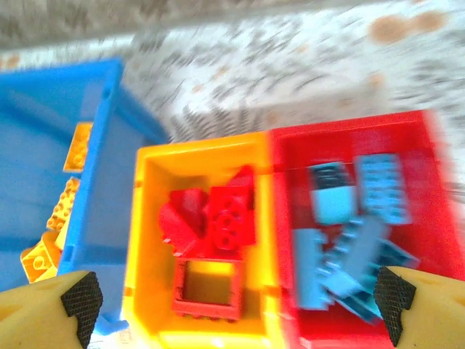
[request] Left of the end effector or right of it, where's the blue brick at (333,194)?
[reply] Going by the photo, right.
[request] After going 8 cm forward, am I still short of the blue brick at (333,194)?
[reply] yes
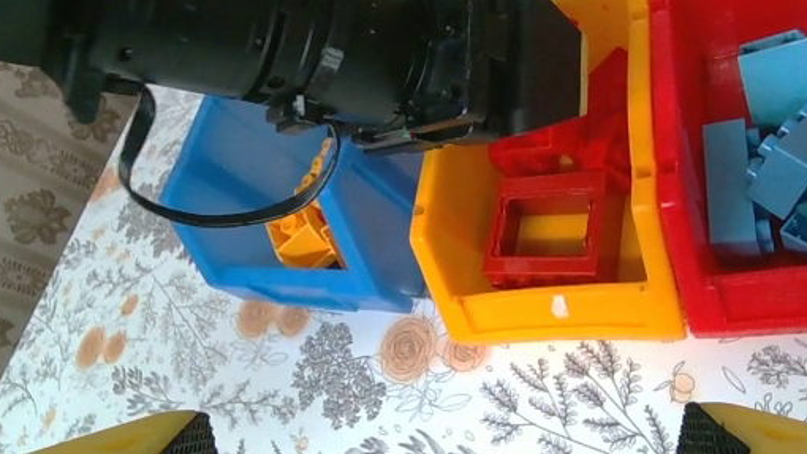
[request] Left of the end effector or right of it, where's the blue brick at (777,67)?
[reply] Going by the photo, right.
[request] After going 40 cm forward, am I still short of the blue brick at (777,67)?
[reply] no
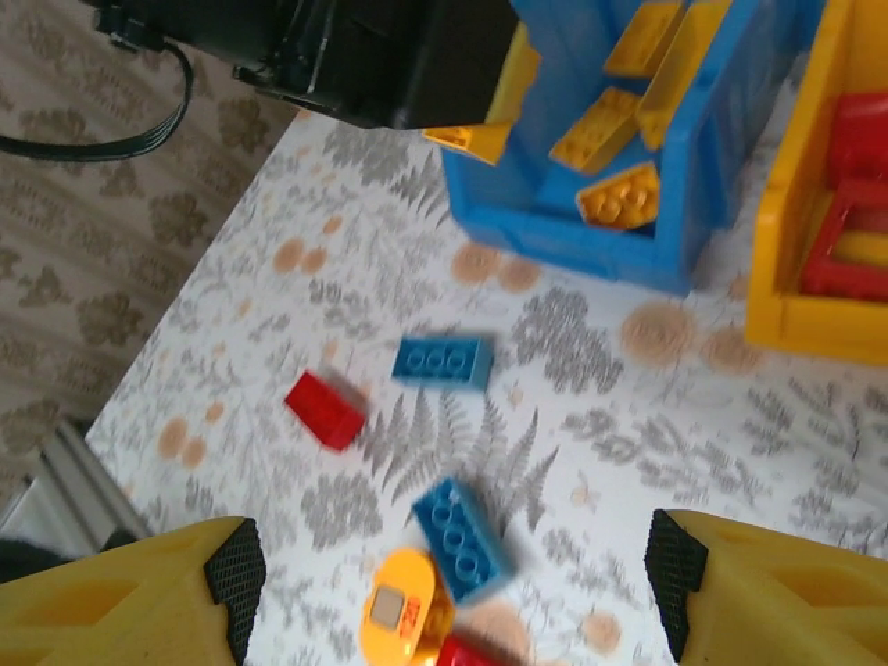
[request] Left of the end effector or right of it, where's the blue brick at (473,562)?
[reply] Going by the photo, right.
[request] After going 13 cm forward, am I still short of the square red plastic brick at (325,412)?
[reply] yes
